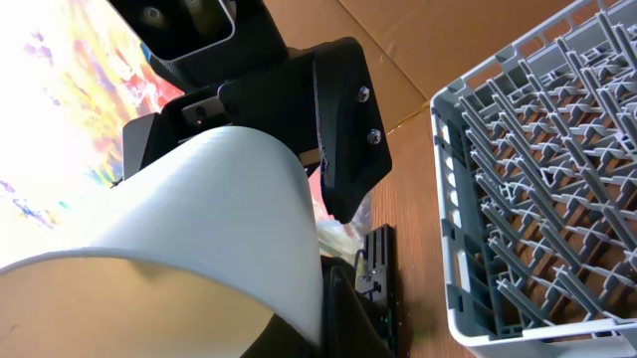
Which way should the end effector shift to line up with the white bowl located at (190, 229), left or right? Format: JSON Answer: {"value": "left"}
